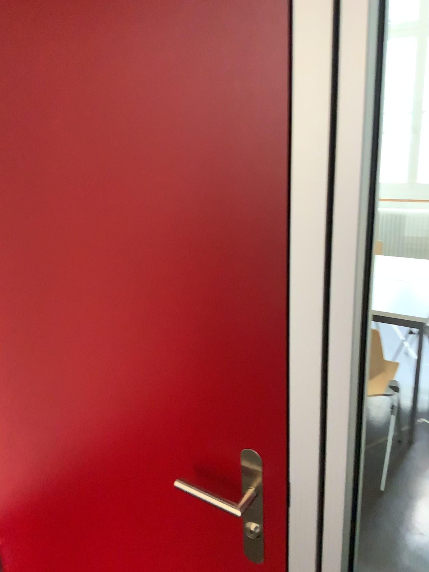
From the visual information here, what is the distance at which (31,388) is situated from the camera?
1107mm

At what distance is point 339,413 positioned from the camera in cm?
67

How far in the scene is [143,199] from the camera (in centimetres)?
77

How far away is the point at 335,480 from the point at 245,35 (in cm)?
63

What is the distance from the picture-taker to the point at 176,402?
2.79 ft

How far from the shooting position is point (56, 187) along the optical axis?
2.89 ft

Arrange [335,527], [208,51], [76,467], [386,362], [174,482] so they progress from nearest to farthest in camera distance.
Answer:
[208,51]
[335,527]
[174,482]
[76,467]
[386,362]

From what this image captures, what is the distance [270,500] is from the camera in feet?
2.59

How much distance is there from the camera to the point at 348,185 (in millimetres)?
603

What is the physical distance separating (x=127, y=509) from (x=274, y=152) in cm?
81

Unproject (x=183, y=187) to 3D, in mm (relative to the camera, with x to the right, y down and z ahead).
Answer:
(-46, -139, 722)

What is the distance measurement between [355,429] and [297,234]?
29 centimetres

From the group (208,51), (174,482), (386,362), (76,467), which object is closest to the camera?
(208,51)

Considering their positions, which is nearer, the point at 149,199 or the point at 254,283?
the point at 254,283

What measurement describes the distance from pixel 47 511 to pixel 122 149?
98cm

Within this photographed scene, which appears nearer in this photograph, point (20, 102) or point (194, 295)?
point (194, 295)

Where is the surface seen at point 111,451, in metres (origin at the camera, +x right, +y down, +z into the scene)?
(-0.21, 0.36, 1.00)

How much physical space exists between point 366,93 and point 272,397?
45 centimetres

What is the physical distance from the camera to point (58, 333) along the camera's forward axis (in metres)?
0.99

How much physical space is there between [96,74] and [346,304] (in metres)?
0.53

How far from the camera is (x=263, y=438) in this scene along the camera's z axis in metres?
0.77

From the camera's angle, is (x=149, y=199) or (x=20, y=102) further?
(x=20, y=102)

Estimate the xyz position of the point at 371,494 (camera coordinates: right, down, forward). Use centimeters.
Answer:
(77, 105, 235)
